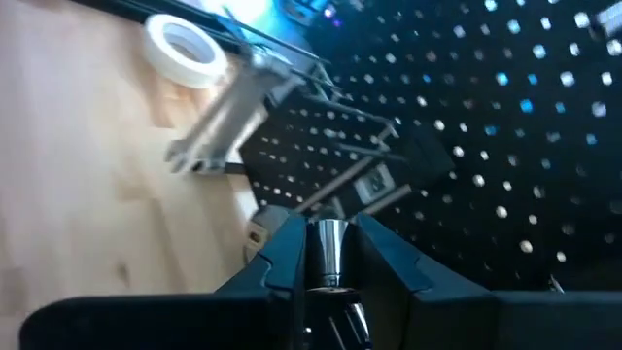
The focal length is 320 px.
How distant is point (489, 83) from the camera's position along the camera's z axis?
21.8 centimetres

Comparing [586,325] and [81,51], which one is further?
[81,51]

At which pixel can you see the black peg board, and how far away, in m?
(466, 116), 0.227 m

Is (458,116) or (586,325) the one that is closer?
(586,325)

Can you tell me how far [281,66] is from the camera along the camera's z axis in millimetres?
243

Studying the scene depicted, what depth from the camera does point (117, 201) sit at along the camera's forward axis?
291mm

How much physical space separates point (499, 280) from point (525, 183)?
0.066m

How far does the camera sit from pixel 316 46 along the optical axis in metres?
0.325

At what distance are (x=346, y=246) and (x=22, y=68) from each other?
1.244 feet

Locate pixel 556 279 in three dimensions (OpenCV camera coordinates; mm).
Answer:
(148, 64, 188)

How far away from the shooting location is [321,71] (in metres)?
0.309

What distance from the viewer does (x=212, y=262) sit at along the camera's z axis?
1.047 feet

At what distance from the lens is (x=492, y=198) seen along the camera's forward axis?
0.700ft

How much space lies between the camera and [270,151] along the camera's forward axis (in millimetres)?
363

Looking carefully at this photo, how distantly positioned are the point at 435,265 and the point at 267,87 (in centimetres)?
21.3

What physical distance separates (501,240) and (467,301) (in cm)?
19.9

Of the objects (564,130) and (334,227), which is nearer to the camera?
(334,227)

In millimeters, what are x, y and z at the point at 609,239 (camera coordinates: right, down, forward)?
(167, 38, 174)
